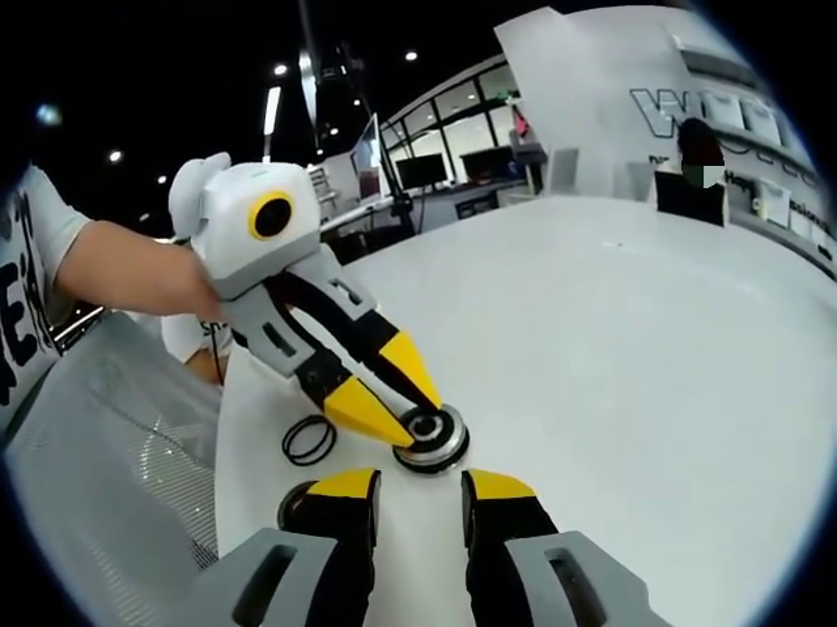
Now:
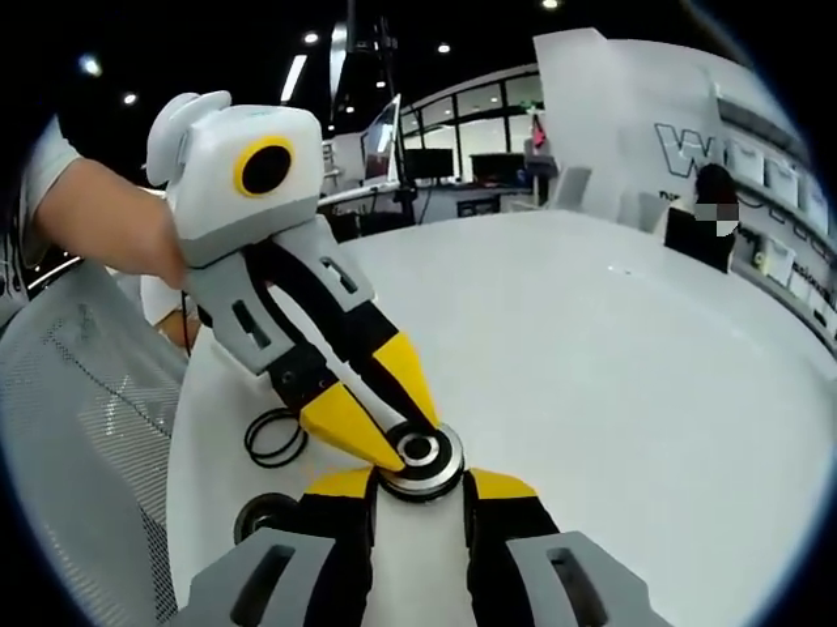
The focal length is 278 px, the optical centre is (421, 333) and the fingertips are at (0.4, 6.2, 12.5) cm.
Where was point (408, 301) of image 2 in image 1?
[413, 307]
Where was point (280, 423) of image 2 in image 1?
[313, 428]
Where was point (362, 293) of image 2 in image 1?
[367, 304]
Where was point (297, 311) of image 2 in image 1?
[315, 325]
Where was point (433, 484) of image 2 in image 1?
[439, 454]
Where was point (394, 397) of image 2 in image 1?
[401, 386]
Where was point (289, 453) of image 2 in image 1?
[322, 450]
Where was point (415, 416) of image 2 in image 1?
[421, 400]
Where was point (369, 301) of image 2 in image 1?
[373, 309]
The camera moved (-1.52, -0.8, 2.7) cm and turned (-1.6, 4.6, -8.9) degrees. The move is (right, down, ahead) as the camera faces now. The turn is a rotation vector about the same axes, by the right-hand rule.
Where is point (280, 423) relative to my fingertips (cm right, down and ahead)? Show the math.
In image 1: (313, 428)
Lens distortion: too large to triangulate
Estimated depth ≈ 16.2 cm
Right of the camera ≈ -9.4 cm
Down from the camera ≈ 6.0 cm
From the fingertips = (right, down, depth) - fingertips = (-9.4, 6.0, 16.2) - (0.4, 6.2, 12.5) = (-9.8, -0.2, 3.7) cm
Would closing now pinch that exact spot? no
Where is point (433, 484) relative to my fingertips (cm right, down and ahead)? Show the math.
In image 1: (439, 454)
Lens distortion: too large to triangulate
Estimated depth ≈ 10.8 cm
Right of the camera ≈ 0.5 cm
Down from the camera ≈ 6.5 cm
From the fingertips = (right, down, depth) - fingertips = (0.5, 6.5, 10.8) - (0.4, 6.2, 12.5) = (0.1, 0.3, -1.7) cm
Would closing now pinch that exact spot? yes
